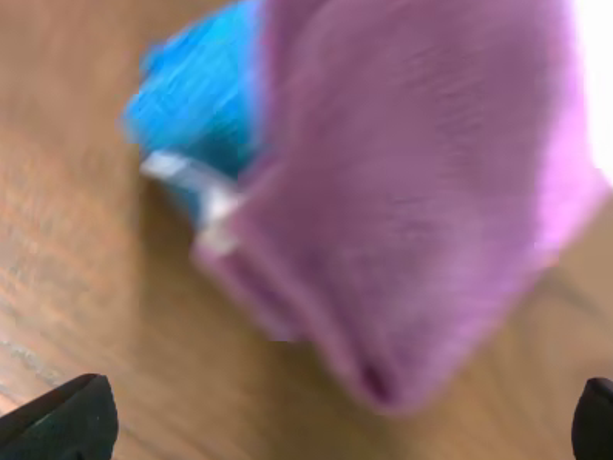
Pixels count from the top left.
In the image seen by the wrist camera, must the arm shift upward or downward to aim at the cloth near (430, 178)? up
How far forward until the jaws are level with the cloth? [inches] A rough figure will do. 3
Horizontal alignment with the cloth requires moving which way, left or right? right
